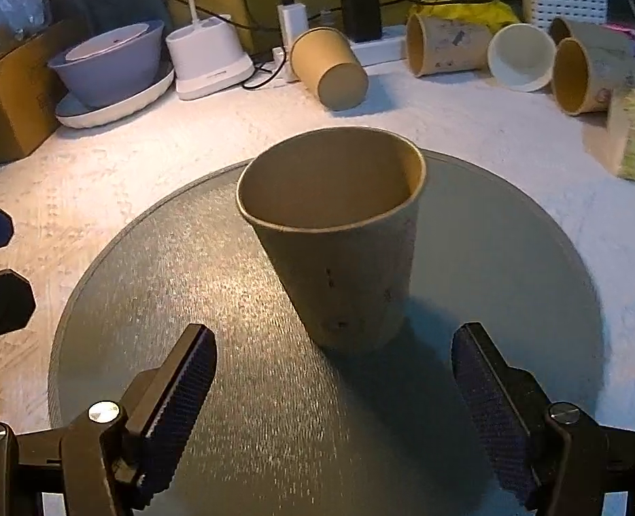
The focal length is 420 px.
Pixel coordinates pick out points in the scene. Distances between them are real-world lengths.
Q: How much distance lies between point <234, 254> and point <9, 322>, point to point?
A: 6.5 inches.
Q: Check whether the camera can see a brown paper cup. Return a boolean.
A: True
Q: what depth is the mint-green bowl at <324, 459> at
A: The camera can't see the mint-green bowl from here.
